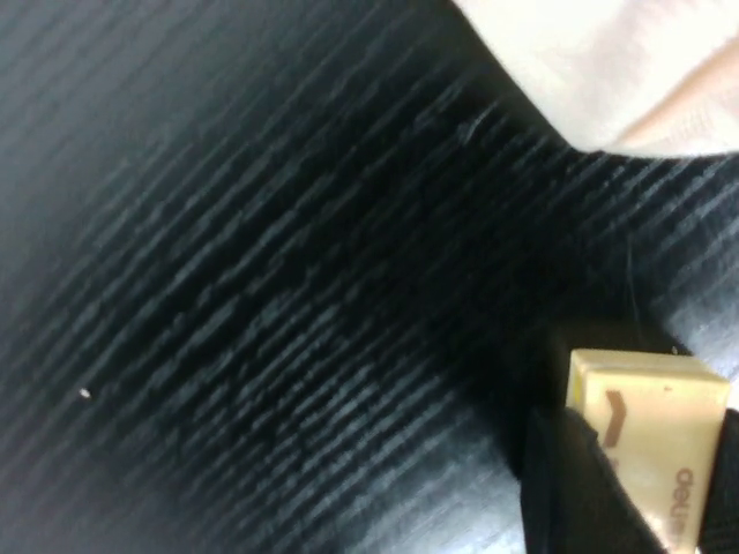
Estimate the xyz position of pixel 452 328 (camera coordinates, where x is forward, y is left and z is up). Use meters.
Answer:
(0.118, -0.015, -0.007)

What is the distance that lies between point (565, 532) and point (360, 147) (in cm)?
6.5

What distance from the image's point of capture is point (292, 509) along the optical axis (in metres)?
0.129

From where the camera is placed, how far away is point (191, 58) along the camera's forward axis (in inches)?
4.37

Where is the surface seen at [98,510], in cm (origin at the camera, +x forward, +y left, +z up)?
(13.1, 4.9, -4.2)

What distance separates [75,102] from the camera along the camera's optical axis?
0.115 metres

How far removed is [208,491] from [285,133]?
0.066 metres

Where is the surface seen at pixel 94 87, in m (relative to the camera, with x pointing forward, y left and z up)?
(0.114, 0.044, 0.032)

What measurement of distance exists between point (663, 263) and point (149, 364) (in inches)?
3.48

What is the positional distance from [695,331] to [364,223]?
0.189 feet

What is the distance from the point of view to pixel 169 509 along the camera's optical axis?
13.0 cm

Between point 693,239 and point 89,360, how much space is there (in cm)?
10.4

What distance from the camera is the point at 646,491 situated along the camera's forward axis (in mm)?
106

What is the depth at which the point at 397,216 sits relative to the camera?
0.114m

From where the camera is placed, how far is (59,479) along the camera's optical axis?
0.425 ft

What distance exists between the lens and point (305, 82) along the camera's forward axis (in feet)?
0.363

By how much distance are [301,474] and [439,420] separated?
0.089 ft

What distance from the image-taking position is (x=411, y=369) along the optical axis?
0.396 feet
